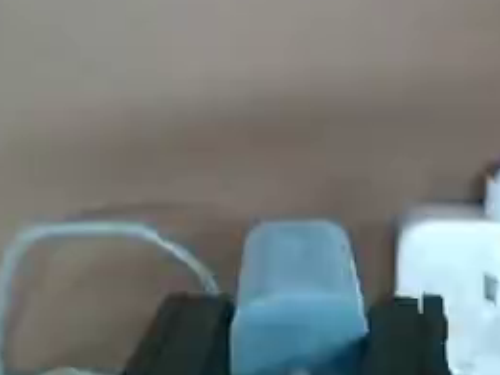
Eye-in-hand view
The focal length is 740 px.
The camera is 0.323 m above the table.
